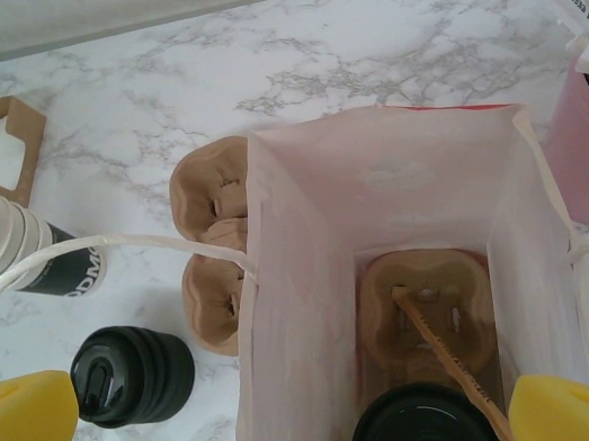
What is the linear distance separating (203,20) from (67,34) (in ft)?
0.89

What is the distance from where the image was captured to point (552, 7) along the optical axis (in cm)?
21.5

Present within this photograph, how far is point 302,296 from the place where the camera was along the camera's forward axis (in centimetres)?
24.3

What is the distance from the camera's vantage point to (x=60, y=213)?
59.8 cm

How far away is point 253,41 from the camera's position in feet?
1.93

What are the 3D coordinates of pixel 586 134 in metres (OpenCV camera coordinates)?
(0.189, -0.056, 0.286)

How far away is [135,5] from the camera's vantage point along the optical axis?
0.67 metres

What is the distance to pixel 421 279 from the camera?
1.269 feet

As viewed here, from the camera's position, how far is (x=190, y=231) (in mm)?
438

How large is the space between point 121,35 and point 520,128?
0.68 meters

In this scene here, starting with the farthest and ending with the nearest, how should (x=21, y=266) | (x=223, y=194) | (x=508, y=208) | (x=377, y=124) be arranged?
(x=223, y=194)
(x=508, y=208)
(x=377, y=124)
(x=21, y=266)

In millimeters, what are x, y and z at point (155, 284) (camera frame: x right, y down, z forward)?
(-159, 73, 506)

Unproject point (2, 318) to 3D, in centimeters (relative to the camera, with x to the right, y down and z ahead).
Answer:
(-37.9, 12.8, 56.7)

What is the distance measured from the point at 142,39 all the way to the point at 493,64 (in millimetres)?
495

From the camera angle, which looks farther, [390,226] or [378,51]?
[378,51]

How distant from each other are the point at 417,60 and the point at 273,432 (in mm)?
434

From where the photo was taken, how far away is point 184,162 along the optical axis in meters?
0.47

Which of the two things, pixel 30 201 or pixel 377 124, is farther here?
pixel 30 201

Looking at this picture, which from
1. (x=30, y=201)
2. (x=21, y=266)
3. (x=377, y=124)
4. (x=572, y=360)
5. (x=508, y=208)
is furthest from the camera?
(x=30, y=201)

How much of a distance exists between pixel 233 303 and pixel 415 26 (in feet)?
1.22

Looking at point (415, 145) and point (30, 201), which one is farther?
point (30, 201)

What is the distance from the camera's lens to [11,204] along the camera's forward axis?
416 mm

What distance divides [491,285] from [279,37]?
0.41 m
